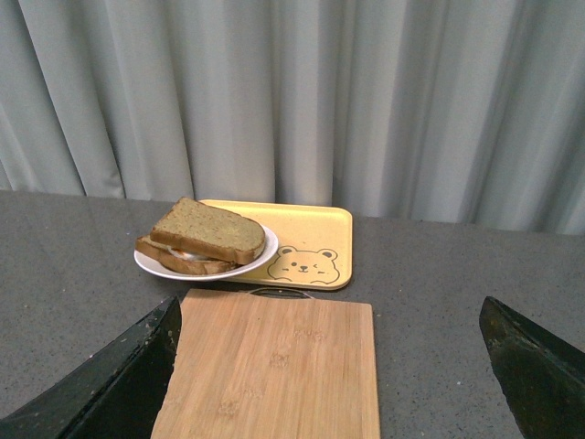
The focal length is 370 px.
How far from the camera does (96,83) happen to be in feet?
2.132

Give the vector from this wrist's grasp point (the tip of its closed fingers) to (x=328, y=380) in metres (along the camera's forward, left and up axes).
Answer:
(0.262, -0.028, -0.134)

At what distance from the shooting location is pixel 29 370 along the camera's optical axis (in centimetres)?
39.7

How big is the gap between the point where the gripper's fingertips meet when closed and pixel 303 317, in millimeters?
357

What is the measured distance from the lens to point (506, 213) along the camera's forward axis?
67.3cm

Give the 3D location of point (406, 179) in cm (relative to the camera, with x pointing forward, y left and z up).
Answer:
(69.7, -21.7, 8.5)

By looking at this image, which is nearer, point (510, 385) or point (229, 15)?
point (510, 385)

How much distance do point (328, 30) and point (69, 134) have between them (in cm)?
50.3

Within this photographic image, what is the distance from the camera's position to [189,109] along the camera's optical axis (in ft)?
2.153

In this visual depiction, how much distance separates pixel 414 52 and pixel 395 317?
41.0cm

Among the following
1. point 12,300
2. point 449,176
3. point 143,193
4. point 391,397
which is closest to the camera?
point 391,397

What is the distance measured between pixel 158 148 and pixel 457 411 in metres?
0.612

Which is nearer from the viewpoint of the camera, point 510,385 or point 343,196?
point 510,385

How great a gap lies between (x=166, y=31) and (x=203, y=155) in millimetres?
216

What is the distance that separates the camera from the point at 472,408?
35.6 cm

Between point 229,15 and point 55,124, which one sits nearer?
point 229,15

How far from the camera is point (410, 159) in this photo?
67.6 cm

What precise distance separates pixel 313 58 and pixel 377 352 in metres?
0.441

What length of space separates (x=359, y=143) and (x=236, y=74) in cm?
24.4

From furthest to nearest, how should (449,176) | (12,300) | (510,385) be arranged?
1. (449,176)
2. (12,300)
3. (510,385)

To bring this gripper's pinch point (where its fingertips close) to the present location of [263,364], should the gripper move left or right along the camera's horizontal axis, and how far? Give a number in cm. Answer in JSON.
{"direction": "left", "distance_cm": 3.9}

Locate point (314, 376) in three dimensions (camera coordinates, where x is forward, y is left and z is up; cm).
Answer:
(37.1, -2.2, -15.6)

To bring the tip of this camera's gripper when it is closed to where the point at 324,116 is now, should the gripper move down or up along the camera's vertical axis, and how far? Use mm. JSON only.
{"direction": "up", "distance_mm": 206}

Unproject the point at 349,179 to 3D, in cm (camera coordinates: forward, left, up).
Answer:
(70.5, -11.0, 8.6)

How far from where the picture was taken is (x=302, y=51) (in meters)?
0.571

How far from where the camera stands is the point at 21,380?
38.6cm

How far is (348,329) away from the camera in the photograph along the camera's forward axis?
427 millimetres
